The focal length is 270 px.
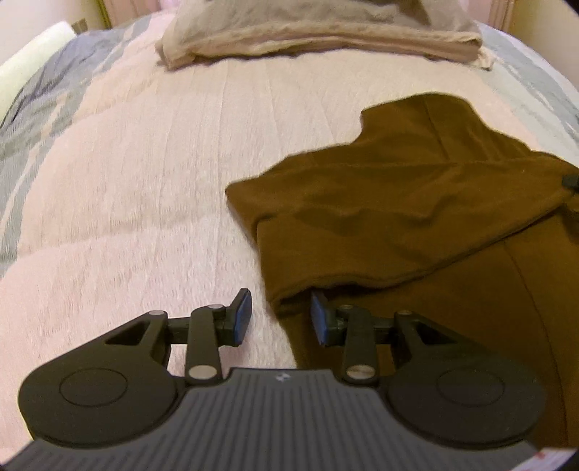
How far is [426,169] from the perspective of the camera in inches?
8.97

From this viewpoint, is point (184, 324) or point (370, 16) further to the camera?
point (370, 16)

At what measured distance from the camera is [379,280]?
16.8cm

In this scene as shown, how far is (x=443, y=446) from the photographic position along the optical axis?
1.36 inches

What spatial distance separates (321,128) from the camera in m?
0.276

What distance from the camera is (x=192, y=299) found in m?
0.179

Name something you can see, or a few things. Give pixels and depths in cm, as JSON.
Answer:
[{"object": "large brown garment", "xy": [415, 225], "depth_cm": 19.4}]

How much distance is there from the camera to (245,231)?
20.1cm

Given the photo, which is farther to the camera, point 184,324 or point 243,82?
point 243,82

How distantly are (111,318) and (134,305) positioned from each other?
0.025 m

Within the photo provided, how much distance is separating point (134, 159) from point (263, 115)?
0.164 metres

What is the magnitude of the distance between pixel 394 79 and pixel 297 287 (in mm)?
366

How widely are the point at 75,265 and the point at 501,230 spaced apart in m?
0.392

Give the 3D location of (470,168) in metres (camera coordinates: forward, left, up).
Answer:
(0.223, -0.184, 0.072)

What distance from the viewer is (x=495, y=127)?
0.283 metres

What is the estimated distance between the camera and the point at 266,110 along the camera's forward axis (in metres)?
0.301

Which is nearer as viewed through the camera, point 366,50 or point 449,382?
point 449,382

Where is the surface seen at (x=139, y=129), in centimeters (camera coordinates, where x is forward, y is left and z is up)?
(30.6, 20.6, 15.0)
